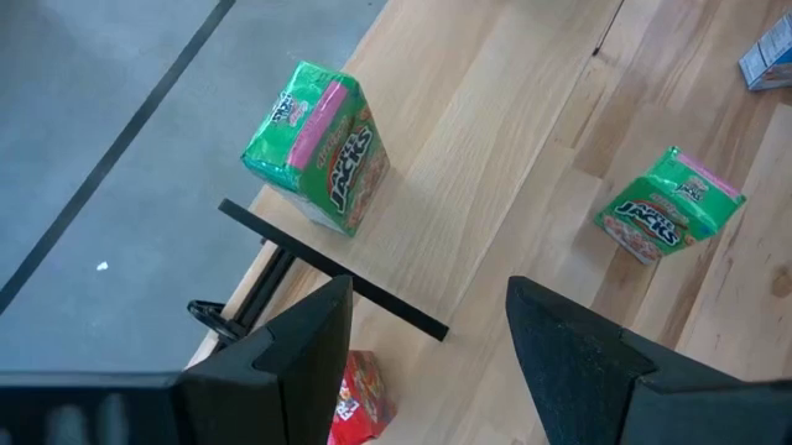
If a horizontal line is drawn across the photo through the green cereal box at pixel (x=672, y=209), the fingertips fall below it.
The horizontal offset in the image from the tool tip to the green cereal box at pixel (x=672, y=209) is 22.1 centimetres to the right.
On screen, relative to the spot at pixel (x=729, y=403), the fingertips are higher.
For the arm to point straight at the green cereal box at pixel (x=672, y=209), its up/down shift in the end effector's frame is 4.6 centimetres down.
